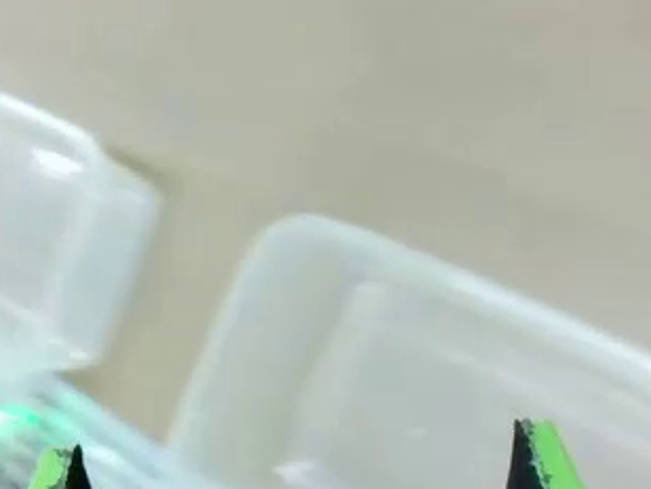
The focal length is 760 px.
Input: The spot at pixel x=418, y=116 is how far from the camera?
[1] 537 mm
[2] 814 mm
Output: [1]
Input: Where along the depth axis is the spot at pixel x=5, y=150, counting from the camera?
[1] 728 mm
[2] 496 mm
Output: [1]
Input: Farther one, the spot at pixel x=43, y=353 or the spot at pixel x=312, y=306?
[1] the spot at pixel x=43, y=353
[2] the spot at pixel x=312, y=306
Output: [1]
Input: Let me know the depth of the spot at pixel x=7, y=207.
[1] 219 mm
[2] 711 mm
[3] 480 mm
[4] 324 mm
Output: [2]
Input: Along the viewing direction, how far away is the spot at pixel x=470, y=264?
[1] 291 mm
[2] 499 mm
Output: [2]
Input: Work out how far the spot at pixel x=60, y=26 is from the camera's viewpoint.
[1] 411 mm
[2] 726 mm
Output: [2]
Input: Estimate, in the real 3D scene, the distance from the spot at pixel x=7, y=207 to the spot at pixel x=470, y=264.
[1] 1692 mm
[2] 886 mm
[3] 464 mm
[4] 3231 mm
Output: [3]
